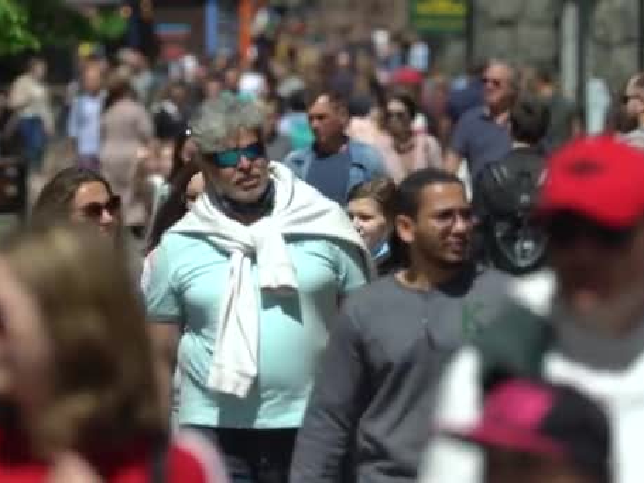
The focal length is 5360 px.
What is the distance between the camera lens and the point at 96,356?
8073 mm

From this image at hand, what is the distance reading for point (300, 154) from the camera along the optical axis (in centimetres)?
2756

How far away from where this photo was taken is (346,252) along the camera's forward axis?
1629cm

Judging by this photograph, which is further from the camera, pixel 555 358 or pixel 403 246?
pixel 403 246

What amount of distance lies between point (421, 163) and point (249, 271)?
2060cm

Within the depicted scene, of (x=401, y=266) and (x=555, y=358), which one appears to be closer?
(x=555, y=358)

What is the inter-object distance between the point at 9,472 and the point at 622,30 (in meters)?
38.7

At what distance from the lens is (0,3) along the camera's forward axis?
24932mm

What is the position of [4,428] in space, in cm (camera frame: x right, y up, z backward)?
(-50, -30, -847)

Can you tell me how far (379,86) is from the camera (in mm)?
48049

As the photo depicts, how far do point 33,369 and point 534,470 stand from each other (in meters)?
0.84

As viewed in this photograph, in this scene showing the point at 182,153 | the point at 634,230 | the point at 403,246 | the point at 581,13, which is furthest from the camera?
the point at 581,13

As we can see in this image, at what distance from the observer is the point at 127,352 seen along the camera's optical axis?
8148 millimetres

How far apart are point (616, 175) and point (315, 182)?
1842 centimetres

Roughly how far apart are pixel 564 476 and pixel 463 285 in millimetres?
5675

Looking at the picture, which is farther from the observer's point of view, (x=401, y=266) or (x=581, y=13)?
(x=581, y=13)

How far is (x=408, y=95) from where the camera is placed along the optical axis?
37.0m

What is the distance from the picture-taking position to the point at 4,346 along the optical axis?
8.15 m

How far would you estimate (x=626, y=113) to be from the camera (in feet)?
82.0

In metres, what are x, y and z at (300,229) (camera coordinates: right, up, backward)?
(-0.07, 0.04, -16.15)

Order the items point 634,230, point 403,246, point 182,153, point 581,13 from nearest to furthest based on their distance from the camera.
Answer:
1. point 634,230
2. point 403,246
3. point 182,153
4. point 581,13

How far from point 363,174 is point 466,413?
18565 millimetres

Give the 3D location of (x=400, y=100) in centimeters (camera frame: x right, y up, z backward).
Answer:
(53, 95, -3637)
